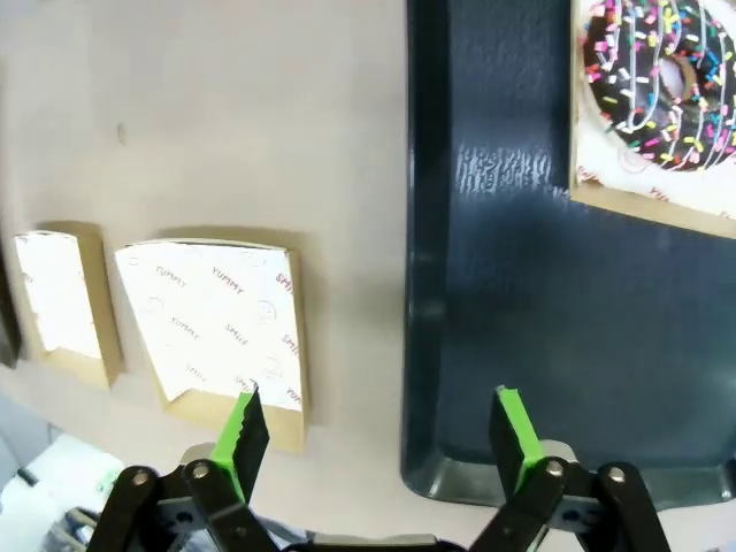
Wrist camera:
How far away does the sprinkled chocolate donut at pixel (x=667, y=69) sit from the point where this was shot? 5 inches
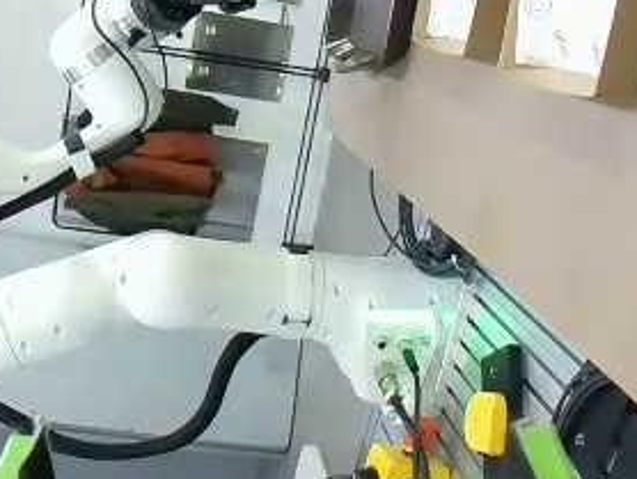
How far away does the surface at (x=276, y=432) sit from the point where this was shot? 175 inches
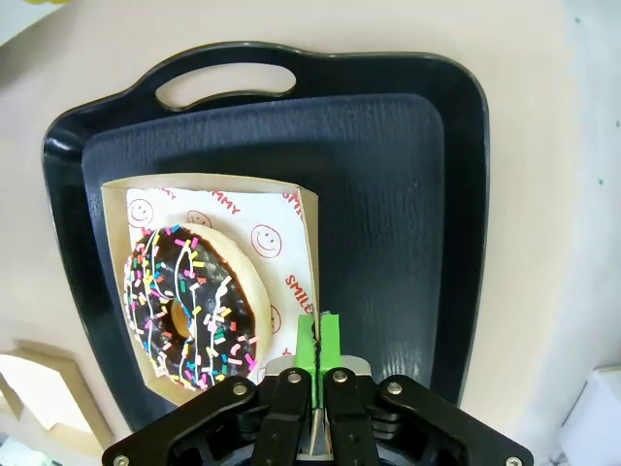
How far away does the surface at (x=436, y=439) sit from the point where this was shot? 3 inches
